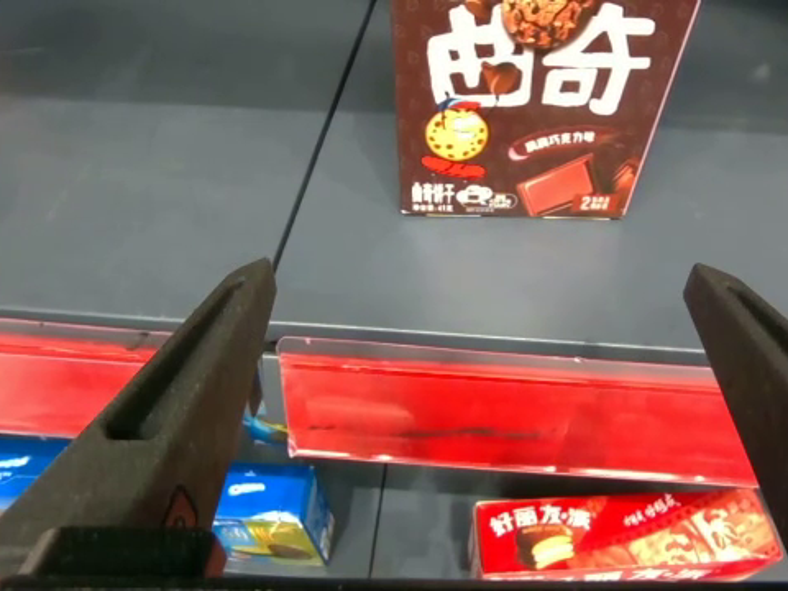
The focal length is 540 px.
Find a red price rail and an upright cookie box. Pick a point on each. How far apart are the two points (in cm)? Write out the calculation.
Red price rail: at (578, 409), depth ~ 17.6 cm
Upright cookie box: at (524, 107), depth ~ 17.7 cm
Gap across the image ~ 10.1 cm
Depth gap = 17.7 - 17.6 = 0.1 cm
Total distance = sqrt(gap across the image**2 + depth gap**2) = sqrt(10.1**2 + 0.1**2) = 10.1 cm
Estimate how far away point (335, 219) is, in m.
0.217
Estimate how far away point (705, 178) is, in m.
0.233
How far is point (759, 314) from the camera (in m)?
0.103
